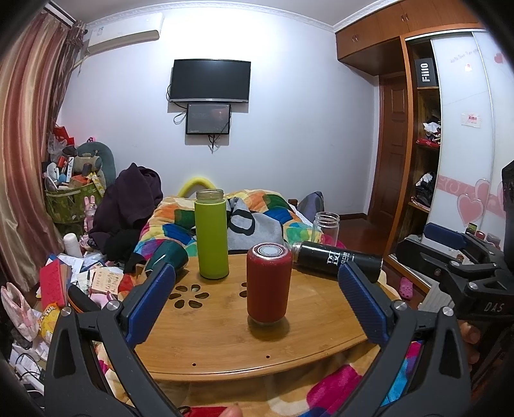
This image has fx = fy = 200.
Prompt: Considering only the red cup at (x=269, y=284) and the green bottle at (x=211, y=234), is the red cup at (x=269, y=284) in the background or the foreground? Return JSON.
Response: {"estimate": "the foreground"}

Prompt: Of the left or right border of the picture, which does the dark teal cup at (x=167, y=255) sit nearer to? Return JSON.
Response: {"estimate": "left"}

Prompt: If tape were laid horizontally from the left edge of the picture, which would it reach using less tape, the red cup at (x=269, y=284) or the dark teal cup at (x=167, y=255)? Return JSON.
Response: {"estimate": "the dark teal cup"}

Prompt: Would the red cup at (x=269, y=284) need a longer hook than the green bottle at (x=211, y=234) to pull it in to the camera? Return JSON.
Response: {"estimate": "no"}

